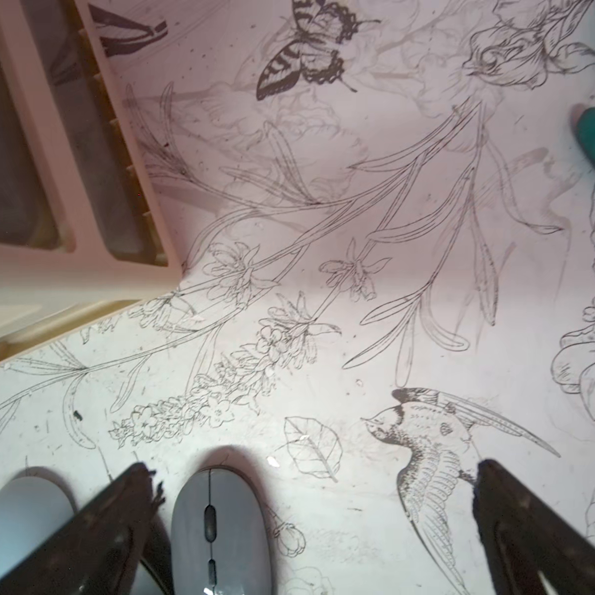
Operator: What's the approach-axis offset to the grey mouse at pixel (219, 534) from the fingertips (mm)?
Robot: 57 mm
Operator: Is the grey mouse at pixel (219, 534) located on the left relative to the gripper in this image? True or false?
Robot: true
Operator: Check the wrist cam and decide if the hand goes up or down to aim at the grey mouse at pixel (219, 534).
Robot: down
